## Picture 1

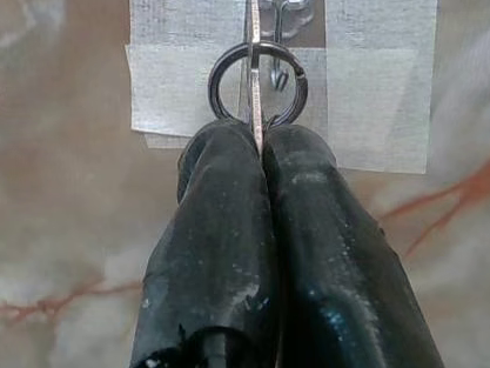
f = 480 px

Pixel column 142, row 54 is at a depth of 15 centimeters.
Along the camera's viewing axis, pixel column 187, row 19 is 14 centimeters out.
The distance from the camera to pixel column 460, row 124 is 16 centimeters.
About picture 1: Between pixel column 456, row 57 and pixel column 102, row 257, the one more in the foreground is pixel column 456, row 57.
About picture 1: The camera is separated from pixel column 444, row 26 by 15 centimeters.
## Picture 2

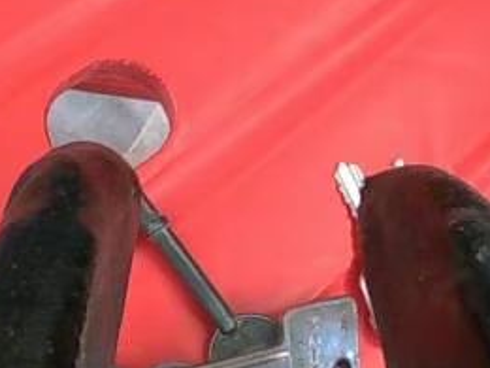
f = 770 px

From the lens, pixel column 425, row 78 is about 22 centimeters away.
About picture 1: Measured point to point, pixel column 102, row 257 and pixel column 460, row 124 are 14 centimeters apart.
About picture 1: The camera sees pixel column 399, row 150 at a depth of 17 centimeters.
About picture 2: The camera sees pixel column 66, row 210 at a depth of 7 centimeters.
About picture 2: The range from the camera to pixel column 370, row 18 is 22 centimeters.
